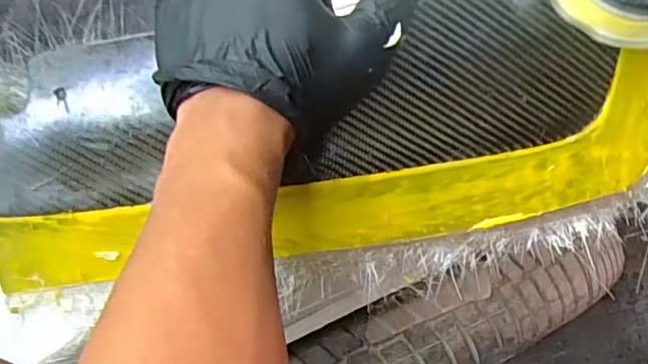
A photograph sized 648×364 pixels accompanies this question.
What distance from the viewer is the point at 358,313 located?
565 millimetres

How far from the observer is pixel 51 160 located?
340mm

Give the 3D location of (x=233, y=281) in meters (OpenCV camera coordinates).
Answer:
(-0.033, 0.037, 0.215)

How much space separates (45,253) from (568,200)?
0.311m

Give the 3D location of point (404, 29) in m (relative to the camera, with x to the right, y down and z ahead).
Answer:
(0.047, -0.086, 0.327)

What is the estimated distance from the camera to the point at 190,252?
21.9cm

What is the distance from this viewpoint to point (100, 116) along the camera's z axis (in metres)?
0.336

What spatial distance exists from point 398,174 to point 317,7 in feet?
0.334

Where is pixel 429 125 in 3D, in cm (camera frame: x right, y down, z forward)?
(6.4, -3.3, 33.4)

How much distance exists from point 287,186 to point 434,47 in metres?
0.118

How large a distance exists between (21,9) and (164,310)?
0.223m

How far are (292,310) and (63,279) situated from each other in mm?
132

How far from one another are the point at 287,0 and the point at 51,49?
5.58 inches

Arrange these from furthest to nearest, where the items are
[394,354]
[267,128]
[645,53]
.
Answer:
1. [394,354]
2. [645,53]
3. [267,128]

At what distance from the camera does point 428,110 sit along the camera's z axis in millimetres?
333

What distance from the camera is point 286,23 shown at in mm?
290

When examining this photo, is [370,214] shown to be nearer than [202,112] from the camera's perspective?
No

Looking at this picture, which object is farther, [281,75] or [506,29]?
[506,29]

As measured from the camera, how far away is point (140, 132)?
1.109ft

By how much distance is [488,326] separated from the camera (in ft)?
1.836

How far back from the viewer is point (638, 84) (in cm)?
32.5

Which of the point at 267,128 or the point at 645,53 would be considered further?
the point at 645,53

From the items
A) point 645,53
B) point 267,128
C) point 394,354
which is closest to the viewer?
point 267,128
